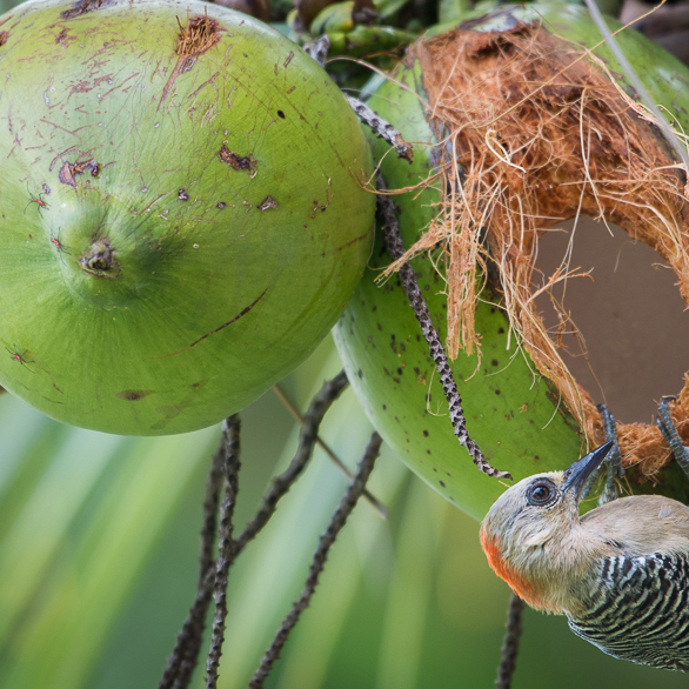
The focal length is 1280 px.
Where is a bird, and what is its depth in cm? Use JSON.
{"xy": [626, 559], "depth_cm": 48.4}
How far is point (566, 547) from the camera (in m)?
0.50
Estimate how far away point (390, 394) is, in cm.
51.9
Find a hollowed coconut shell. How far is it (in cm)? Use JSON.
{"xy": [487, 226], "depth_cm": 49.8}
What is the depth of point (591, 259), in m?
0.59
